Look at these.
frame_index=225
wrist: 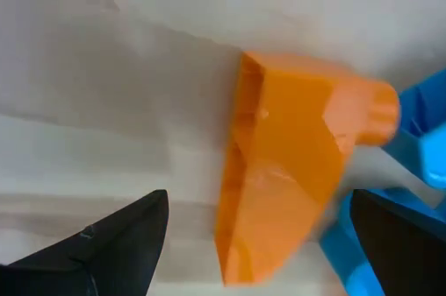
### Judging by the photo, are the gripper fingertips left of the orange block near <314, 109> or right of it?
left

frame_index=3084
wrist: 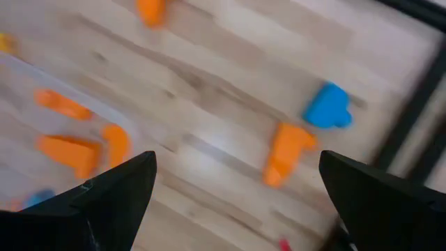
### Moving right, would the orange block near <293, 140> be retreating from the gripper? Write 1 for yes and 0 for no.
1

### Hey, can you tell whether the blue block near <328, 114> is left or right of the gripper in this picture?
right

